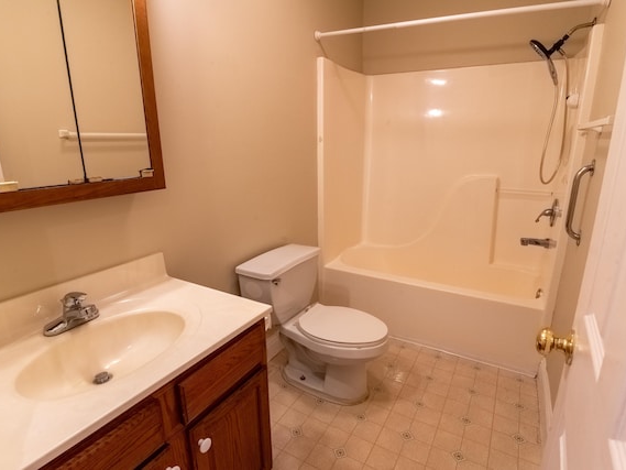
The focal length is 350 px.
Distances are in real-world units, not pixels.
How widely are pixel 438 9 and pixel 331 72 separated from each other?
0.95m

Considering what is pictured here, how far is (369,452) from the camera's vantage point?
5.18ft

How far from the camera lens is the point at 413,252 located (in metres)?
2.93

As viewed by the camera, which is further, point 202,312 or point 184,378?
point 202,312

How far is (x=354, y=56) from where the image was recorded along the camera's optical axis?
8.89 feet

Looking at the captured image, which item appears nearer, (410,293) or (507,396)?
(507,396)

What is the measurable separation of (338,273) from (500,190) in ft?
4.40

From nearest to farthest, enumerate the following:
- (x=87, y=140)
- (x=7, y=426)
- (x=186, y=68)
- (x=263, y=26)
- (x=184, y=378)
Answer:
(x=7, y=426) → (x=184, y=378) → (x=87, y=140) → (x=186, y=68) → (x=263, y=26)

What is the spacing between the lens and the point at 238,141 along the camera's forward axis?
1.74m

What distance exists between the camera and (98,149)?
46.0 inches

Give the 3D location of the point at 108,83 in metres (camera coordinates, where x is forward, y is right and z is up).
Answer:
(1.17, -0.67, 0.50)

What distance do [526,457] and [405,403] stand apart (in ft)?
1.85

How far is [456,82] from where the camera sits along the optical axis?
2.56 metres

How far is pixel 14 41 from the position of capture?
96 centimetres

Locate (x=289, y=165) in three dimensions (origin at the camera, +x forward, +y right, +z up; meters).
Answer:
(2.12, -0.14, 0.42)

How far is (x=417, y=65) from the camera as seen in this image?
2.67 metres

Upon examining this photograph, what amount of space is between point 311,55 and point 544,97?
5.15 ft

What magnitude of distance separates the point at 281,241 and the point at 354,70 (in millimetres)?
1527

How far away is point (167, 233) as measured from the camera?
1459 mm

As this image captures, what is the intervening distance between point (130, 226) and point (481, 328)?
77.3 inches

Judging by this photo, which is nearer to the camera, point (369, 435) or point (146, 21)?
point (146, 21)

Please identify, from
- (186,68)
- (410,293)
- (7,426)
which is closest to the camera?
(7,426)

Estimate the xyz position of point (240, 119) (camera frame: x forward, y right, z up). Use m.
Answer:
(1.74, -0.35, 0.57)
